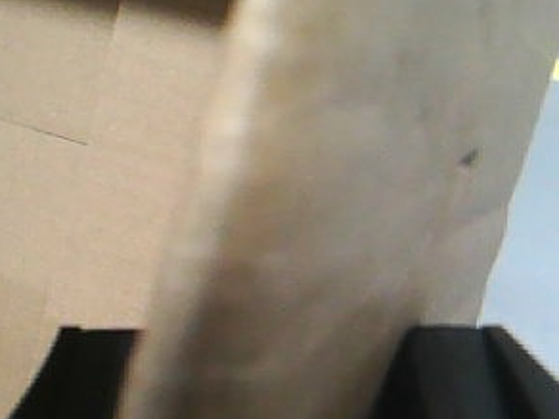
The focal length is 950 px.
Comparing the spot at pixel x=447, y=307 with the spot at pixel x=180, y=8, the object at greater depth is the spot at pixel x=180, y=8.
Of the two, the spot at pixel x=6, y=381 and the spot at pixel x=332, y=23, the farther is the spot at pixel x=6, y=381.
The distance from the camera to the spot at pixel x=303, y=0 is 6.8 centimetres.
